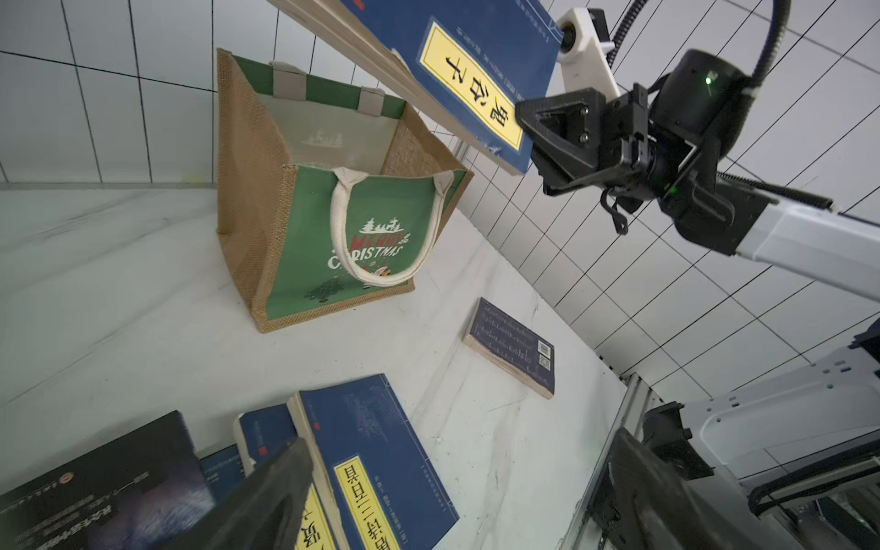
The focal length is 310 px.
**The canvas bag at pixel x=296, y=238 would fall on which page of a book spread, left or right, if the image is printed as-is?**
left

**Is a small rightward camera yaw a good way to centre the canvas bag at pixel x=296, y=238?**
no

